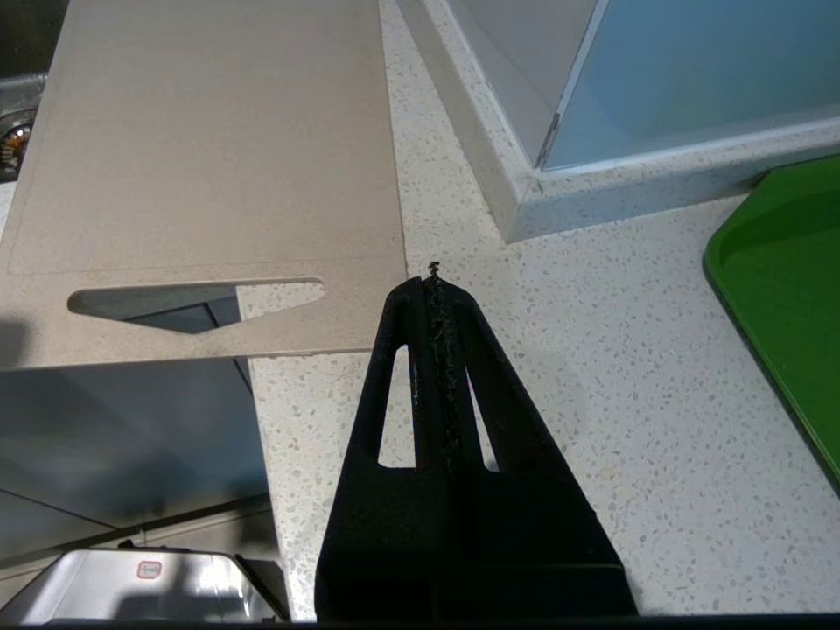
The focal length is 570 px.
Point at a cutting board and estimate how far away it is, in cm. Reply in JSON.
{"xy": [208, 176], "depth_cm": 38.3}
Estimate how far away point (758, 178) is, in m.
0.370
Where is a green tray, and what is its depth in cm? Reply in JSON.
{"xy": [818, 256], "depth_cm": 36.4}
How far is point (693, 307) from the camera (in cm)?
34.5
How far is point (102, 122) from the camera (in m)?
0.403
